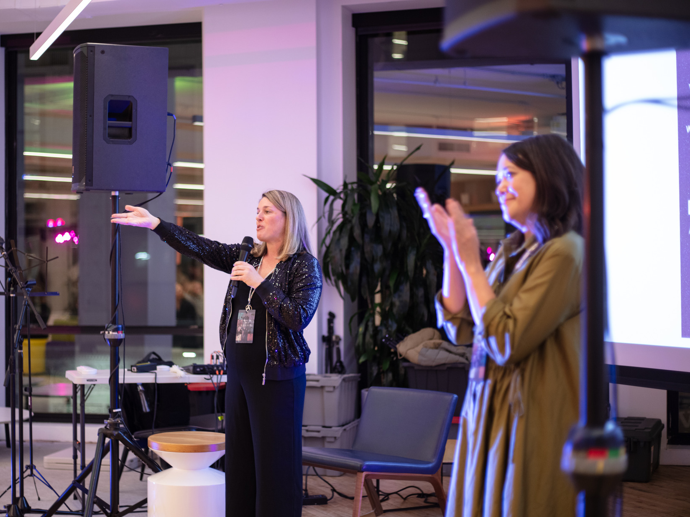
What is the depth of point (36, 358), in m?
6.117
